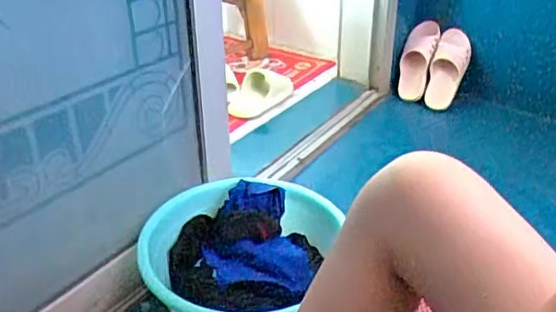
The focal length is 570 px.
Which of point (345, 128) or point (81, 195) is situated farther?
point (345, 128)

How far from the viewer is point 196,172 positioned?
97.4 cm

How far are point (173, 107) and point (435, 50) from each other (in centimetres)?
85.3

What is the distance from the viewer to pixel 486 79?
140.5 cm

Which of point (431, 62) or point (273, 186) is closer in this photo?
point (273, 186)

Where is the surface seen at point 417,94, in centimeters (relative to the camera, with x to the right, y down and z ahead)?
(36.7, -16.3, 147.5)

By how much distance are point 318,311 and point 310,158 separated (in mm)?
666

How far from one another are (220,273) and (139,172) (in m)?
0.206

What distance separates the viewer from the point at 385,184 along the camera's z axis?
555mm

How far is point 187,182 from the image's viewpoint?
3.166 feet

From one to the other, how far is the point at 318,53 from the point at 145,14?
1.264 m

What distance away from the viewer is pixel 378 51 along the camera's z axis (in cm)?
146.5

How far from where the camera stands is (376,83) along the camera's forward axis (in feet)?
4.916

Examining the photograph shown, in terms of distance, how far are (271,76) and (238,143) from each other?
273 millimetres

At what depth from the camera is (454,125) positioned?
142.4cm

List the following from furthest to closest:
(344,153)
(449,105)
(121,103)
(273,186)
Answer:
(449,105), (344,153), (273,186), (121,103)

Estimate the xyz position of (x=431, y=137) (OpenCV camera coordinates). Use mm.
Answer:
(387, -46, 1416)

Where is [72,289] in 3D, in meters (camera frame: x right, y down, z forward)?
(-0.287, 0.186, 0.803)

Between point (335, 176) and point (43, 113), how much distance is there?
0.732m

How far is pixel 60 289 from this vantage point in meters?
0.794

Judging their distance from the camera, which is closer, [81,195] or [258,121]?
[81,195]

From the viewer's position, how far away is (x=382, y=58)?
4.841 feet

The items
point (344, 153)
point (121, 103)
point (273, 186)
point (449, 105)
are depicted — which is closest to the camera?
point (121, 103)
